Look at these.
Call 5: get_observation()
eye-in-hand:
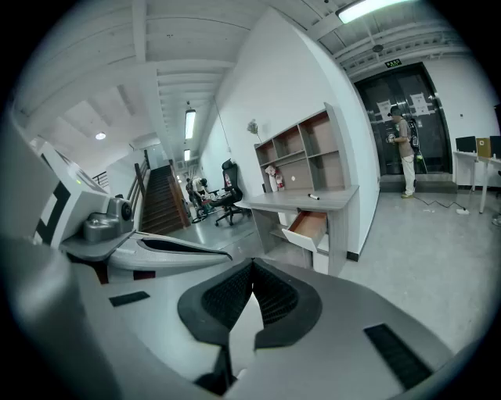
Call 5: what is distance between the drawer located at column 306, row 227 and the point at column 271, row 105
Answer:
125.0 cm
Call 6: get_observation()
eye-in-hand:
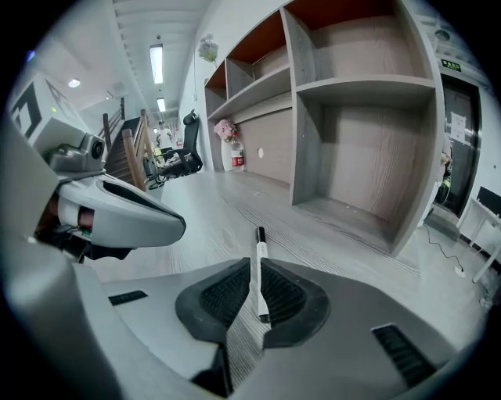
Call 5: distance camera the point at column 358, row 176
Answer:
66.9 cm
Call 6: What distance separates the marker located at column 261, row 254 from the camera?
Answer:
16.3 cm
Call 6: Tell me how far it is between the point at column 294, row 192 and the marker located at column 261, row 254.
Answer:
18.1 cm
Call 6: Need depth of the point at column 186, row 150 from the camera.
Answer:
126.7 cm
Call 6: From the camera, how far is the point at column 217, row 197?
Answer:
37.2 cm
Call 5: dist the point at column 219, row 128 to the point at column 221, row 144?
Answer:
34.6 cm
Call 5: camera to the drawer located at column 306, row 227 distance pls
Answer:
67.7 cm
